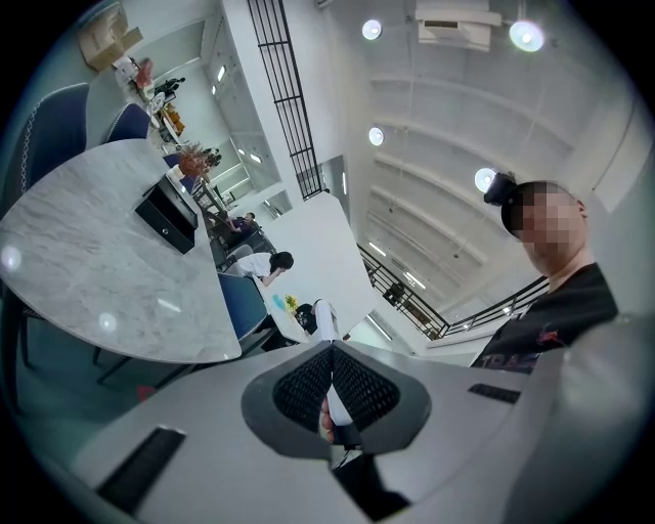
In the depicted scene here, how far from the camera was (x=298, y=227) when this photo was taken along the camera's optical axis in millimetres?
3722

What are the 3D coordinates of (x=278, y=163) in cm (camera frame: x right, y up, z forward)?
(-135.5, 263.6, 355.4)

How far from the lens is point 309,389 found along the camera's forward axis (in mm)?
77

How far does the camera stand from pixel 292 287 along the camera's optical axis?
3145mm

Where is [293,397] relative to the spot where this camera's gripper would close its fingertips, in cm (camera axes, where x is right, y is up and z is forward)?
(-2.7, -1.6, -4.6)

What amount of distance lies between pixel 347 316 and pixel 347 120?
5.26 meters

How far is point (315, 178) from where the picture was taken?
4587mm

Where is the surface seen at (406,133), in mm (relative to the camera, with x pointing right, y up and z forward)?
(2125, 3620, 3304)

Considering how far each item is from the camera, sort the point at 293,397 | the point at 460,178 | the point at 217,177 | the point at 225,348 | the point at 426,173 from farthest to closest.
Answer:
the point at 217,177, the point at 426,173, the point at 460,178, the point at 225,348, the point at 293,397

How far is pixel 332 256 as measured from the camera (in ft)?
11.65

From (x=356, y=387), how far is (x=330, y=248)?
3.57m

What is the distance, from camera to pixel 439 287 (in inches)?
207.84

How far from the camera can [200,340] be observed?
301 mm

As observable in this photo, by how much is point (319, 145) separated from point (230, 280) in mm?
4611

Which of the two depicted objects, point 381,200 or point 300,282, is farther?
point 381,200

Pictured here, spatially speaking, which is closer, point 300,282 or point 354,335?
point 300,282

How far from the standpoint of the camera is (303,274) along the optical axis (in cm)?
329.1

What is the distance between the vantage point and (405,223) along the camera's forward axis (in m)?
5.22

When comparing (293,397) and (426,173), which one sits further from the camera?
(426,173)

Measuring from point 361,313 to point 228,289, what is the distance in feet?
9.49

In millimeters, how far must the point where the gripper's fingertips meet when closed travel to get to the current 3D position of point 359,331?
5210

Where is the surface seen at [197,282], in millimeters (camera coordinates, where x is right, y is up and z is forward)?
(-469, -70, 445)

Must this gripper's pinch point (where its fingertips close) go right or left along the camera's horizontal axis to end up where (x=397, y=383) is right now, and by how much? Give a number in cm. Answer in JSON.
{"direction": "right", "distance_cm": 2.2}

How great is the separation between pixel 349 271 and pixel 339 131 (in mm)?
4073

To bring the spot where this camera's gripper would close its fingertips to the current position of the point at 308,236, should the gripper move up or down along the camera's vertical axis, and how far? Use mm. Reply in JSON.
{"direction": "up", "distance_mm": 685}

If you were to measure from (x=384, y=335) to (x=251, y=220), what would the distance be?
202.70 inches

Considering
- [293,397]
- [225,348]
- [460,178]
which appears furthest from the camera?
[460,178]
